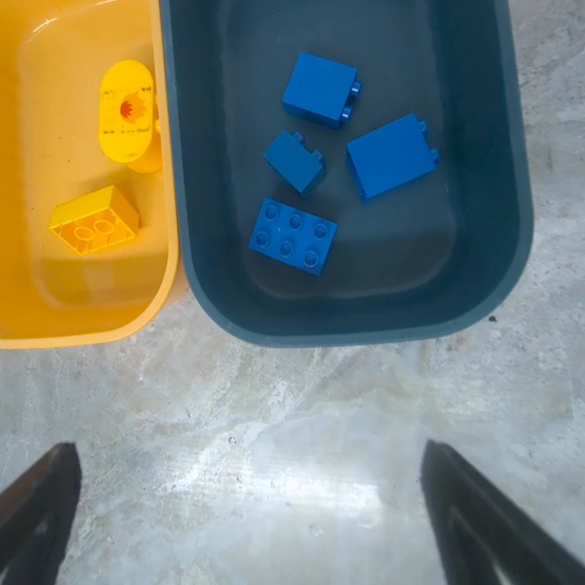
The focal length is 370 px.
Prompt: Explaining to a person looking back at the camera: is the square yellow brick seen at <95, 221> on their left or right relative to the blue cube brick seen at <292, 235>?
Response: Right.

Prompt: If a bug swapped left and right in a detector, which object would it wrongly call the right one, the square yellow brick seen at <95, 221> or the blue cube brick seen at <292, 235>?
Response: The square yellow brick.

